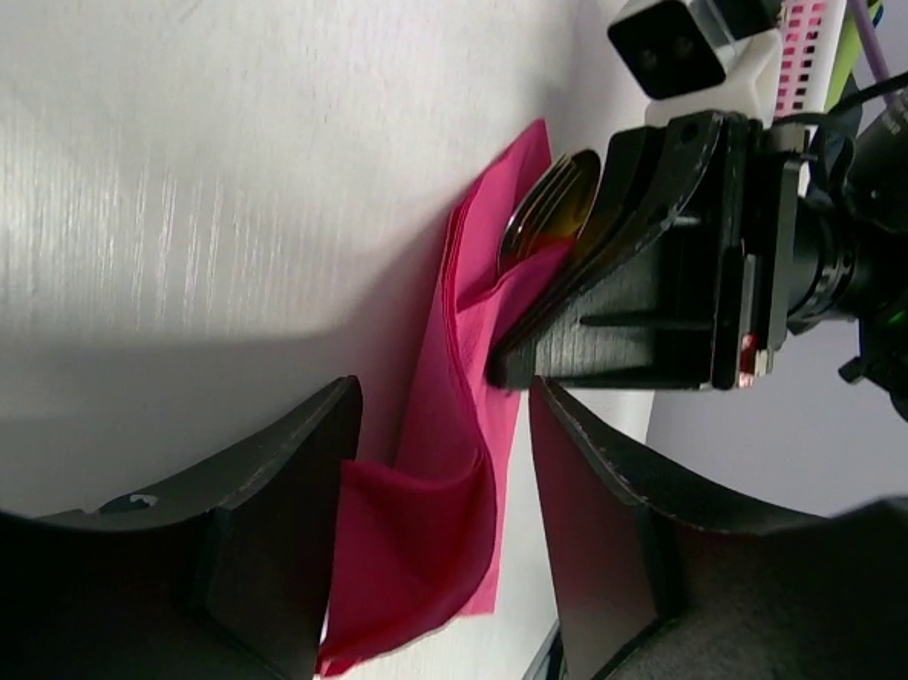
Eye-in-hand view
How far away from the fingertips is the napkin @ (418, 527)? 35 mm
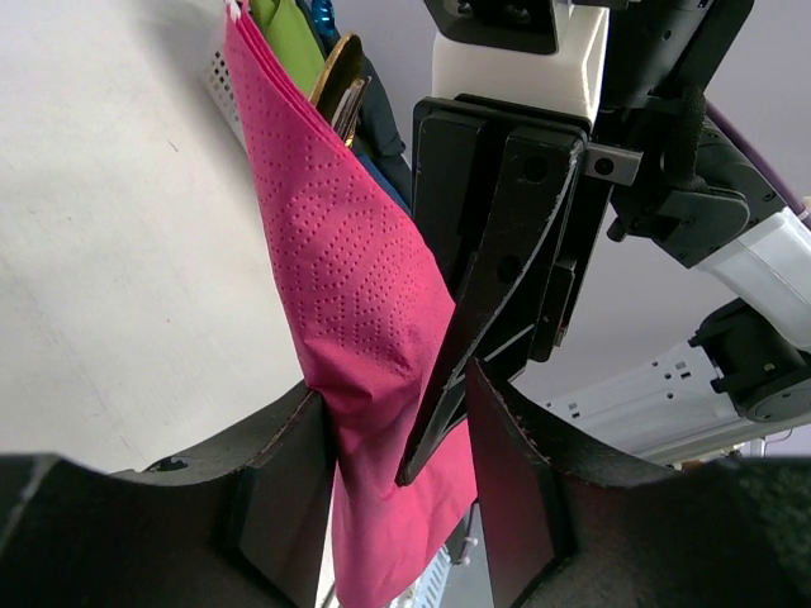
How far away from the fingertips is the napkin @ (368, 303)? 34 mm
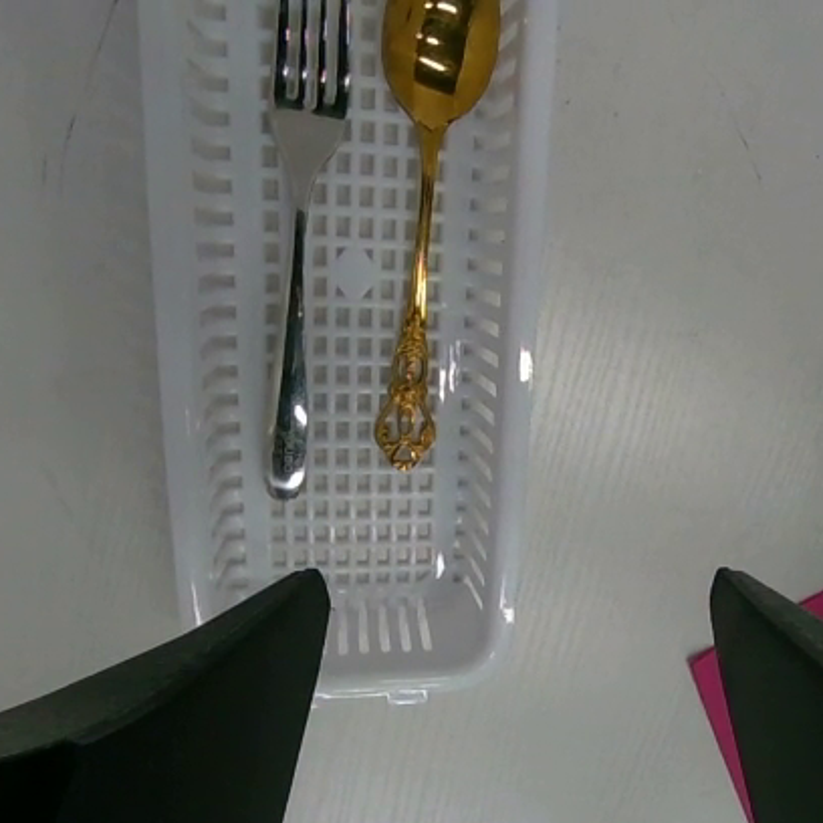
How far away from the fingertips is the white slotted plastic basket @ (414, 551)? 149 mm
